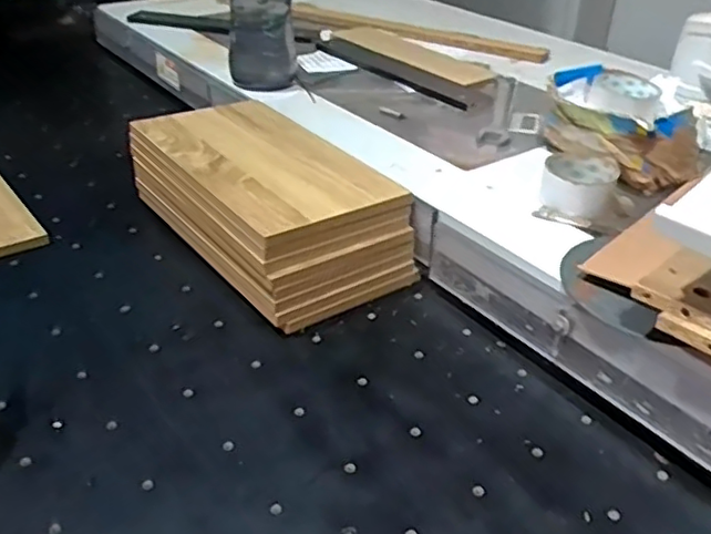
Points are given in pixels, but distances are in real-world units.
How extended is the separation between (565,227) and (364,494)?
1.247ft

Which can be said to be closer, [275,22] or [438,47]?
[275,22]

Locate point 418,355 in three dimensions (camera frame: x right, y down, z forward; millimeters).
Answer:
(67, 95, 743)

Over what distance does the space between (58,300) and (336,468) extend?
0.409m

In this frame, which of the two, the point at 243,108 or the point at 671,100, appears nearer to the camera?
the point at 671,100

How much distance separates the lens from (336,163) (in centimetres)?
90.1

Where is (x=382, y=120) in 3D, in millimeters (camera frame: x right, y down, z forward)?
(42, -225, 1059)

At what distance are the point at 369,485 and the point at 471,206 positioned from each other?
393 millimetres

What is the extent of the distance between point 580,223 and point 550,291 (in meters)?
0.132

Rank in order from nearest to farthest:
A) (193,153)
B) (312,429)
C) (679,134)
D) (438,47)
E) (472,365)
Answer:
(312,429)
(472,365)
(679,134)
(193,153)
(438,47)

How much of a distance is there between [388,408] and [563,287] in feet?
0.682

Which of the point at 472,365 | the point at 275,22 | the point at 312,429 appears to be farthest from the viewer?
the point at 275,22

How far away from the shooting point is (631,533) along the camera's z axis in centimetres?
56.1

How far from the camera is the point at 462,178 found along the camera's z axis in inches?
34.84

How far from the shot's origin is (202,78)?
1370 mm

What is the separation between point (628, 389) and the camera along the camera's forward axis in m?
0.644

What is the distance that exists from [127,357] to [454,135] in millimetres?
573

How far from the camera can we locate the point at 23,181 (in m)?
1.140

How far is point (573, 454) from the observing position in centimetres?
63.3

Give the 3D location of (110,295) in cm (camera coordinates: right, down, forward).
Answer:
(-29.2, 3.4, 82.1)

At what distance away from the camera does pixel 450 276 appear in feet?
2.632

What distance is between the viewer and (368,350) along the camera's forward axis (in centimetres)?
75.3

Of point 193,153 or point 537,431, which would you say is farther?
point 193,153
